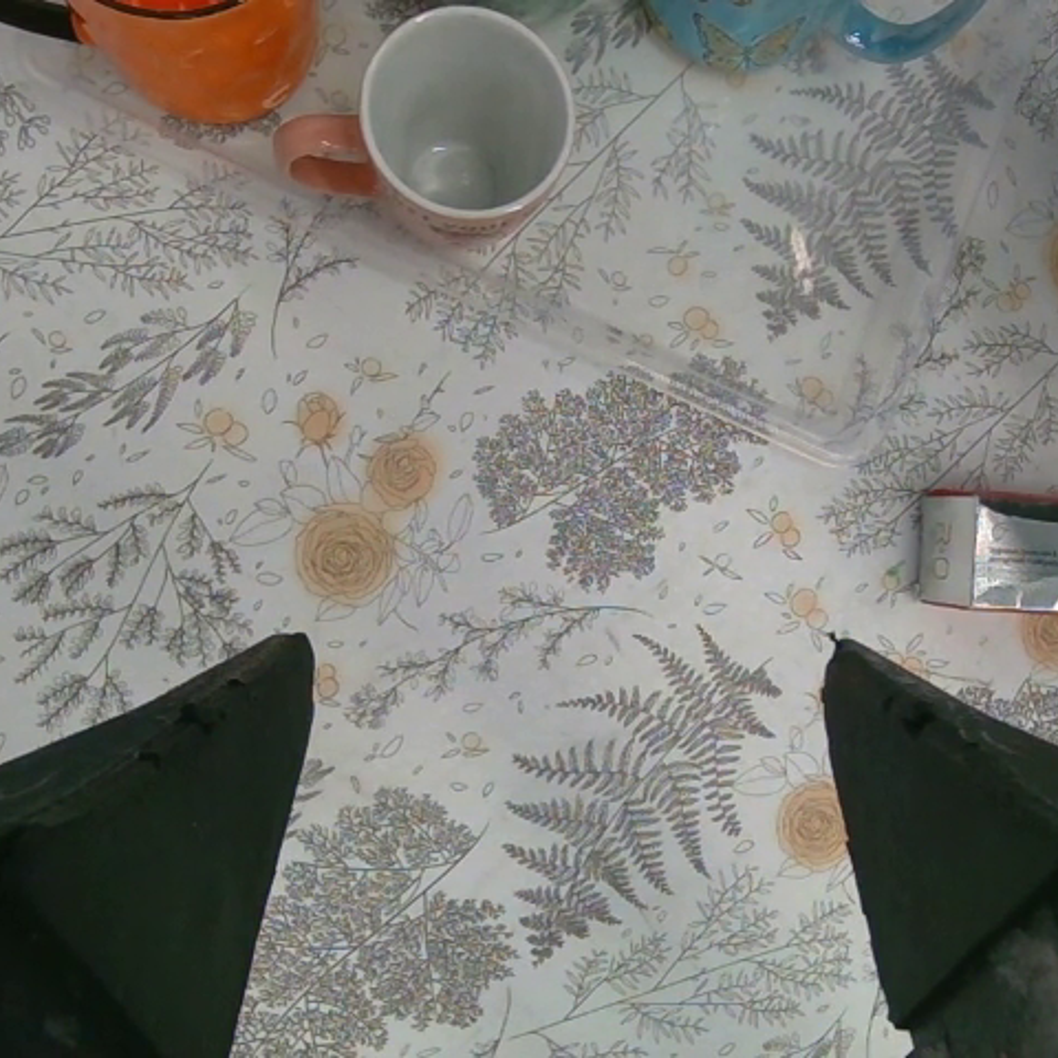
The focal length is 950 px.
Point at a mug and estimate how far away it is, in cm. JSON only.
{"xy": [450, 144], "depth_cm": 38.8}
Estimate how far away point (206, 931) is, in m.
0.11
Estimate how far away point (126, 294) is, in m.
0.37
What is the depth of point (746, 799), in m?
0.42
